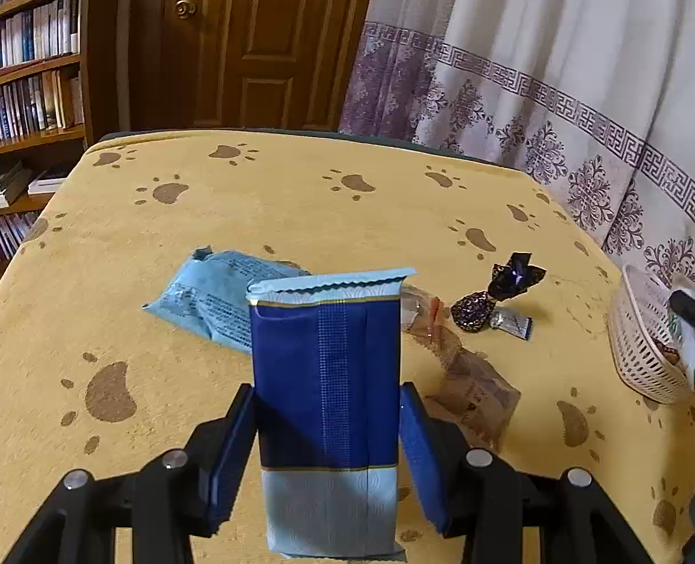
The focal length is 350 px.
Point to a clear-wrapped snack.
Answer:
(472, 381)

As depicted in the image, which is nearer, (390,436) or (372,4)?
(390,436)

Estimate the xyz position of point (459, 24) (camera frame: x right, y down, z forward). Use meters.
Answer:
(0.257, -0.578, 0.599)

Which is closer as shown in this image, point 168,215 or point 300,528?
point 300,528

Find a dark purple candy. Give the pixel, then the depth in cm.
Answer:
(478,303), 28.0 cm

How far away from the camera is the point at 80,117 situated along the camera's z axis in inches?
31.55

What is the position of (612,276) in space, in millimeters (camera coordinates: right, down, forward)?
(426, -16, 444)

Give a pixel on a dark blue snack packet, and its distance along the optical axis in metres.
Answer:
[328,381], 0.106 metres

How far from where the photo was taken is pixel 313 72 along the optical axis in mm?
1105

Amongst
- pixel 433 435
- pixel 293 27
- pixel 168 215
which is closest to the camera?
pixel 433 435

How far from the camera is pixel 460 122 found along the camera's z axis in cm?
80.6

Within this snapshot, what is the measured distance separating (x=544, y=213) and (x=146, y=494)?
0.628 metres

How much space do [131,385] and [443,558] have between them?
0.225 m

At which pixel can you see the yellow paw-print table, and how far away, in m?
[216, 199], 0.347 m

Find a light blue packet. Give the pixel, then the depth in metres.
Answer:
(210, 295), 0.215 metres

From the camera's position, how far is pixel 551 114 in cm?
55.7

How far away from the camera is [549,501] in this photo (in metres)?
0.060

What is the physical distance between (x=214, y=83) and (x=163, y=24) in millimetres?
313

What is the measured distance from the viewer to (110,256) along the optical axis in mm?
261

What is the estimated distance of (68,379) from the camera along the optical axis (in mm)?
176

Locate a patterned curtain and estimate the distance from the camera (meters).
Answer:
[557, 97], 0.528 meters

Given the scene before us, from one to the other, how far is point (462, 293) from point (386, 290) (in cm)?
23.6

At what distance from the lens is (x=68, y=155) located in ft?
3.190
